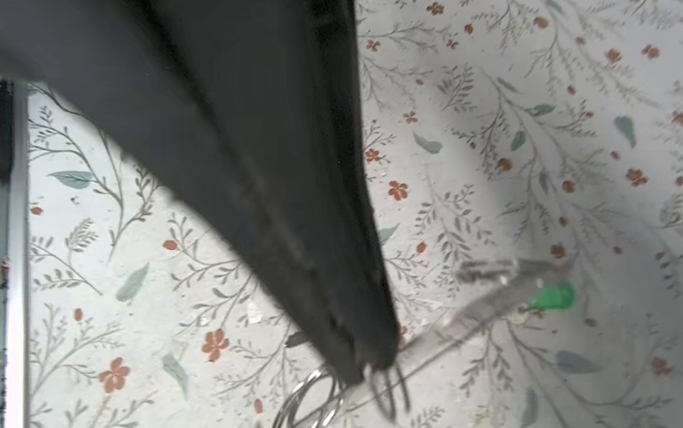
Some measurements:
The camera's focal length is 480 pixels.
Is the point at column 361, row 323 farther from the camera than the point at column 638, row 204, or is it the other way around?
The point at column 638, row 204.
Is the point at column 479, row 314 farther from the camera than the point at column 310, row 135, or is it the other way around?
The point at column 479, row 314.
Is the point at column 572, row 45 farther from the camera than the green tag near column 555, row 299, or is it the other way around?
The point at column 572, row 45.
